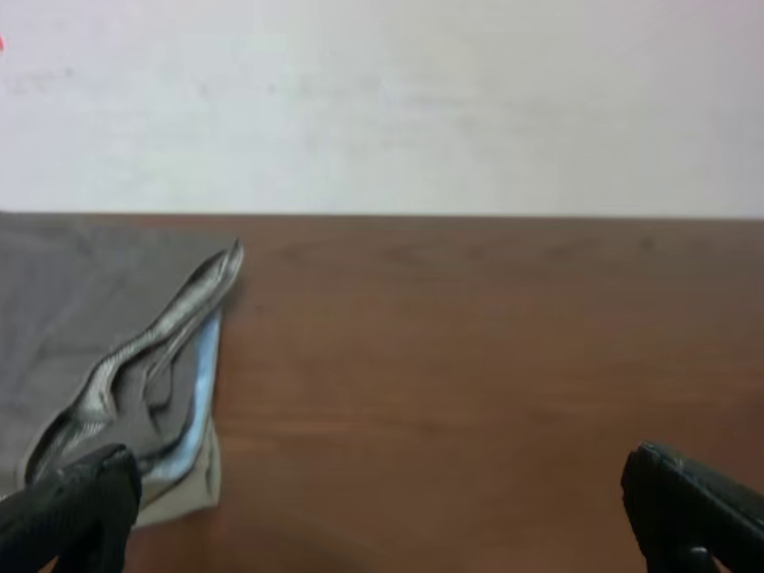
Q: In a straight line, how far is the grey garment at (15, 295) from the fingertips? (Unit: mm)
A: 305
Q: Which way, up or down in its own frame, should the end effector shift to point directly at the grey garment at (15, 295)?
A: down
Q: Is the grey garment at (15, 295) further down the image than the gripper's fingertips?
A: no
